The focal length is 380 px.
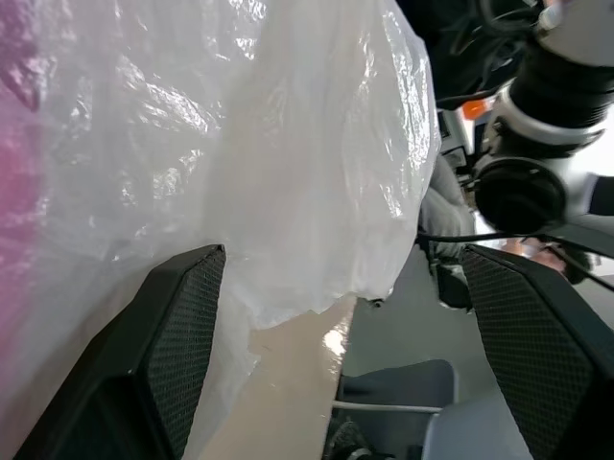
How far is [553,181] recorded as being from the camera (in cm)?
23.5

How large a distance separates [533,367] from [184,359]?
6.5cm

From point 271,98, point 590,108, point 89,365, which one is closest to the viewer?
point 89,365

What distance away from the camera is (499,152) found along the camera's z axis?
0.25 m

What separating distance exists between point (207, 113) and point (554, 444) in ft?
0.33

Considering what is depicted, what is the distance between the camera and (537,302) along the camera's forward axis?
7.0 centimetres

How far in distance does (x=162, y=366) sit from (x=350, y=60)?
11.9 cm

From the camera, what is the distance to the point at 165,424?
62 millimetres

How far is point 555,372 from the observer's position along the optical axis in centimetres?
6.3

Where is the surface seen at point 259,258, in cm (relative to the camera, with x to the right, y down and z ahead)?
(-1.5, 0.8, 11.9)

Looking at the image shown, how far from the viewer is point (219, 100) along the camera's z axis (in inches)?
3.85

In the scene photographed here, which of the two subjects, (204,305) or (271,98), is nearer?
(204,305)

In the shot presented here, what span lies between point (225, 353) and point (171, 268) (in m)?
0.04

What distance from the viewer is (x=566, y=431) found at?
61 mm

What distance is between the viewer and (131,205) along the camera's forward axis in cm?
8.0

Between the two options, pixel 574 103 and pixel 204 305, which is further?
pixel 574 103

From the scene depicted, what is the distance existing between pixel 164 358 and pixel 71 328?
0.081 feet

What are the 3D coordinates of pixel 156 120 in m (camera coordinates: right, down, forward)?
(-0.033, -0.024, 0.082)

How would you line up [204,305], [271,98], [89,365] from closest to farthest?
[89,365]
[204,305]
[271,98]

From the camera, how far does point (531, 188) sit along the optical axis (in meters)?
0.24

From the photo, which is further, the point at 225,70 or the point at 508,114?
the point at 508,114

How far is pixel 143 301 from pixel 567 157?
25.7cm

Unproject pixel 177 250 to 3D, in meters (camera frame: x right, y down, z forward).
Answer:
(-0.031, 0.005, 0.090)
